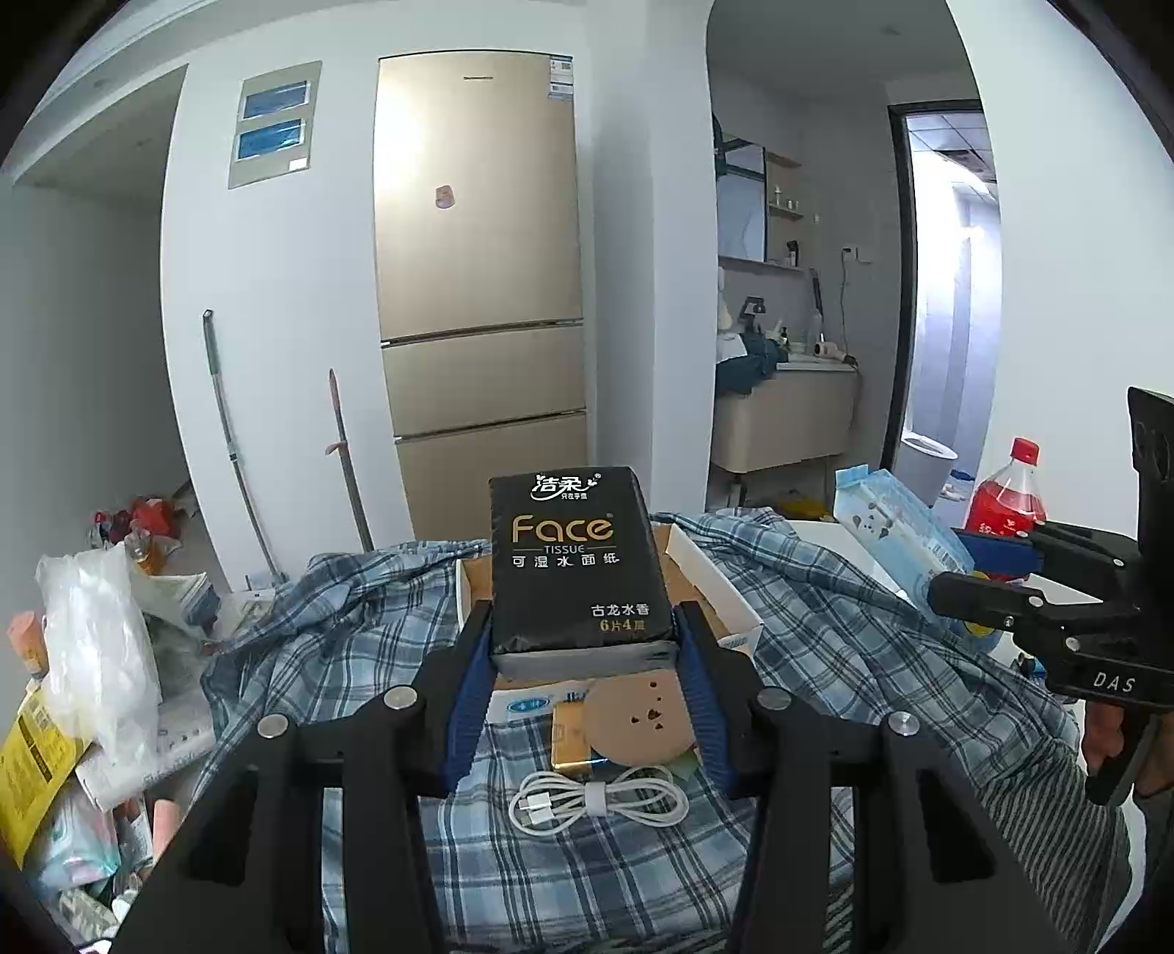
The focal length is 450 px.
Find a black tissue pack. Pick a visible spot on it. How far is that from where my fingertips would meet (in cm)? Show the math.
Where the fingertips would meet: at (585, 612), depth ≈ 13.1 cm
Black tissue pack: at (580, 601), depth ≈ 11.5 cm
Ahead = object depth - fingertip depth = 11.5 - 13.1 = -1.6 cm
Right of the fingertips ≈ -0.1 cm
Down from the fingertips ≈ -0.7 cm
Total distance = √(ahead² + right² + down²) = √((-1.6)² + (-0.1)² + (-0.7)²) = 1.7 cm
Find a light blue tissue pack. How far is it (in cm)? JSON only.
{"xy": [899, 531], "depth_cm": 15.9}
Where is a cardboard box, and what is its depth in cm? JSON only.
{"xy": [690, 574], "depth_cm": 47.6}
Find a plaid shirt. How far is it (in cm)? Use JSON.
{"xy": [352, 630], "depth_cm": 39.3}
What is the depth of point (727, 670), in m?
0.088
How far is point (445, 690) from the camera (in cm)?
8.2
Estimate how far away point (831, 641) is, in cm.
36.5
